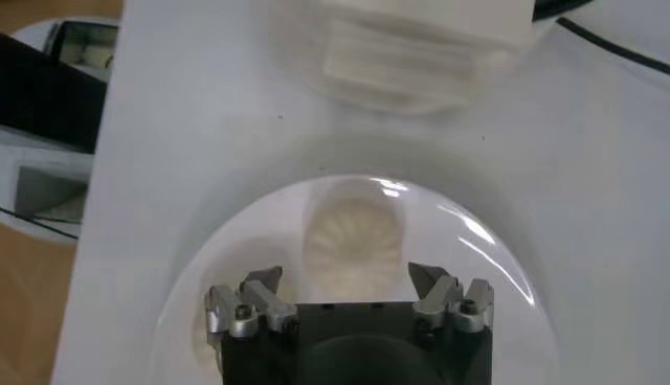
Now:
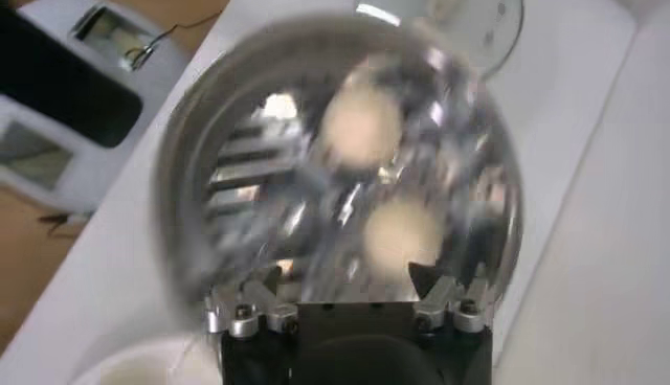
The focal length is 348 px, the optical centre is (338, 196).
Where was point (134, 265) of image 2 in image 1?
[186, 136]
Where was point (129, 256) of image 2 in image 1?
[175, 129]
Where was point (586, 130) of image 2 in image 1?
out of view
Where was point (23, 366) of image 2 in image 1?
[103, 314]
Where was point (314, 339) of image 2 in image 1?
on the gripper
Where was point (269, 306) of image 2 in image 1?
on the gripper
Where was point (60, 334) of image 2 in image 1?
[130, 257]
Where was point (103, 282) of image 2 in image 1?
[156, 173]
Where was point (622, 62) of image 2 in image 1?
out of view
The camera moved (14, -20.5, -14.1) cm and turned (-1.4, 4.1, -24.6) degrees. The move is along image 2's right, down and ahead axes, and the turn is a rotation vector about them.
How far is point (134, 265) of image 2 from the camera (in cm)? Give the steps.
In image 1: (186, 136)
Lens distortion: small
With the camera's turn undone = (186, 136) rotated by (1.4, -4.1, 24.6) degrees = (198, 60)
Shift in y = 60 - 265 = -205 px
Pixels from centre = 60 - 196 = -136 px
Depth = (focal length * move down - pixels from centre * move ahead) / shift = (348 * (-20.5) - (-136) * (-14.1)) / (-205) = (-7134 - 1917.6) / (-205) = -9051.6 / (-205) = 44.2 cm
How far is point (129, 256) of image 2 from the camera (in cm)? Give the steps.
In image 1: (175, 129)
Lens distortion: small
With the camera's turn undone = (175, 129) rotated by (1.4, -4.1, 24.6) degrees = (190, 48)
Shift in y = 48 - 256 = -208 px
Pixels from centre = 48 - 196 = -148 px
Depth = (focal length * move down - pixels from centre * move ahead) / shift = (348 * (-20.5) - (-148) * (-14.1)) / (-208) = (-7134 - 2086.8) / (-208) = -9220.8 / (-208) = 44.3 cm
